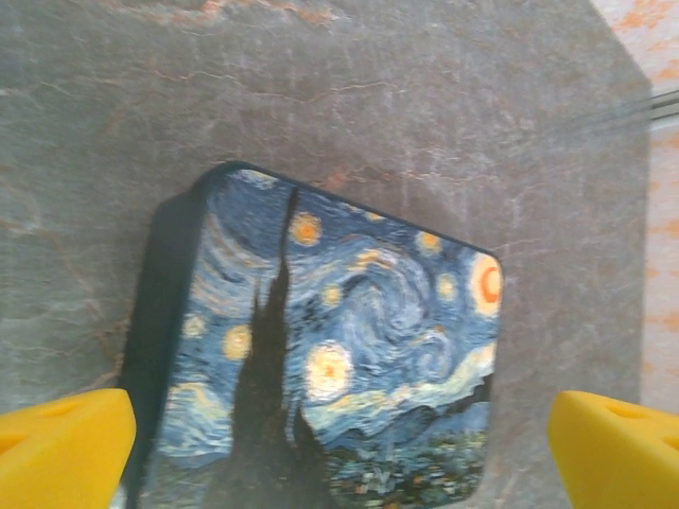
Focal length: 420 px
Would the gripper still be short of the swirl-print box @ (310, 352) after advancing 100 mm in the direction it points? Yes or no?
No
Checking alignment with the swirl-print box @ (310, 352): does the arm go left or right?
Left
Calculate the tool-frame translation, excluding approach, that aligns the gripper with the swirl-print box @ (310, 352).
Left by 11 mm; down by 28 mm
